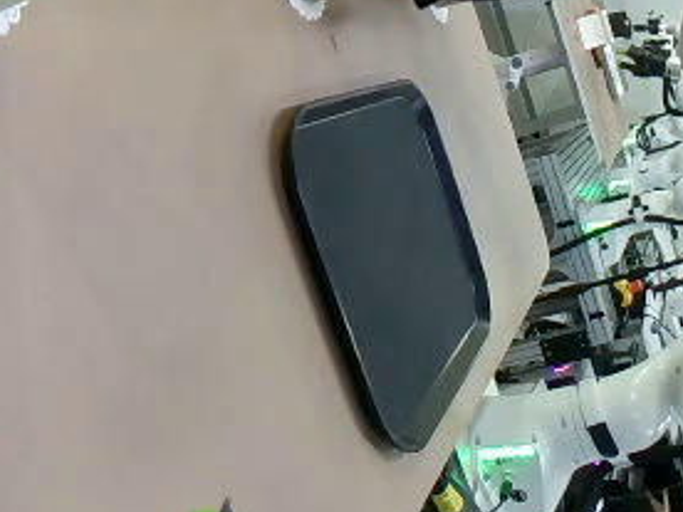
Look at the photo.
Looking at the point at (33,181) and the point at (345,369), the camera sits closer to the point at (33,181).
The direct distance between the point at (112,152) and the point at (28,345) works out to twelve centimetres.
Checking the point at (231,377) against the point at (327,406), the farther from the camera turns out to be the point at (327,406).
The point at (28,345) lies at roughly thirty-five centimetres from the camera.
The picture puts the point at (152,448) at a depth of forty-one centimetres.
The camera's distance to the point at (112,152) comes out to forty-four centimetres.
Straight-line distance, the point at (327,406) to the point at (231,377): twelve centimetres.
